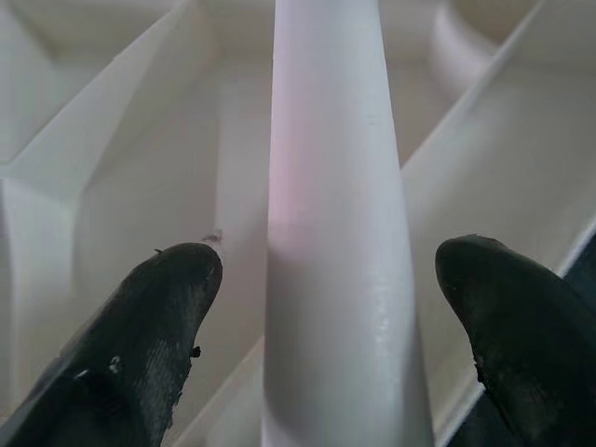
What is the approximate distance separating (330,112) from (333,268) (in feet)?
0.14

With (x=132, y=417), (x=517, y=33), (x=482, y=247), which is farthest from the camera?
(x=517, y=33)

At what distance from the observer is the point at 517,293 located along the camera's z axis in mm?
72

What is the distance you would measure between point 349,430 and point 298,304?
0.087ft

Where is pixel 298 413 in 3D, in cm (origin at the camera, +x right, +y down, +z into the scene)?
(0.0, 3.9, 7.6)

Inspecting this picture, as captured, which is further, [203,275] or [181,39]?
[181,39]

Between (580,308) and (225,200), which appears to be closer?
(580,308)

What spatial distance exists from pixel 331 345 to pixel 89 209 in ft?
0.52

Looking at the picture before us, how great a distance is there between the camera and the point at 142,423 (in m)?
0.06

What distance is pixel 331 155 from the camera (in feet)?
0.32

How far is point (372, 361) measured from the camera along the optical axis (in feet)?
0.25

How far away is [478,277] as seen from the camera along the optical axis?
82 millimetres

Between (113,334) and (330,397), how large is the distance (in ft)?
0.14

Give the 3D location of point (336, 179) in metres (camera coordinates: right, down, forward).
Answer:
(0.010, -0.010, 0.095)

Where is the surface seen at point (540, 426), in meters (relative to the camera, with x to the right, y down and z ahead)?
(0.039, 0.034, 0.061)

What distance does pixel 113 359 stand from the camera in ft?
0.19

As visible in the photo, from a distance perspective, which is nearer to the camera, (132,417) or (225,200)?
(132,417)

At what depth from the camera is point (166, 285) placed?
0.07 meters

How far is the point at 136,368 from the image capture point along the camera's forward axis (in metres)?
0.06

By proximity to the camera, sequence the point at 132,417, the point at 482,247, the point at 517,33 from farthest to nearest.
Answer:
the point at 517,33
the point at 482,247
the point at 132,417

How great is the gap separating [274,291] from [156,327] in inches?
1.23

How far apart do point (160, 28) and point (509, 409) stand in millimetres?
185

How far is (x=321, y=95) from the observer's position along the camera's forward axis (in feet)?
0.34
